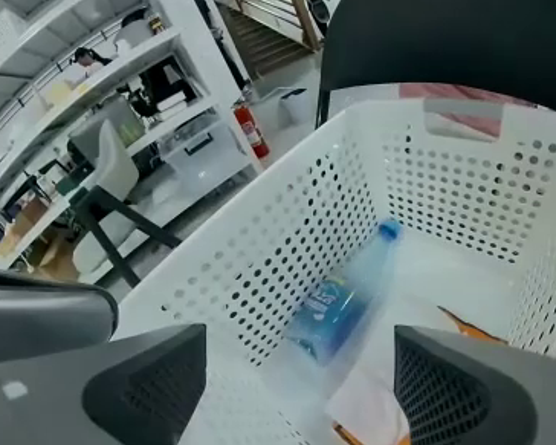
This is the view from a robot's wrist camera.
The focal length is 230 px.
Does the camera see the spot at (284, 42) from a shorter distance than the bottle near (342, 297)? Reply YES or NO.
NO
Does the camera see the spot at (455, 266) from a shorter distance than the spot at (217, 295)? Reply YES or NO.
NO
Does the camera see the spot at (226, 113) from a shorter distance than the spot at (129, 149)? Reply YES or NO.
NO
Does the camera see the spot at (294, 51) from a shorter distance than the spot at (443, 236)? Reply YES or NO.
NO
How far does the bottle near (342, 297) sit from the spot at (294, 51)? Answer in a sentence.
I'd say 4662 millimetres.
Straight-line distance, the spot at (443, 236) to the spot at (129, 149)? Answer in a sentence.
They're about 1373 millimetres apart.
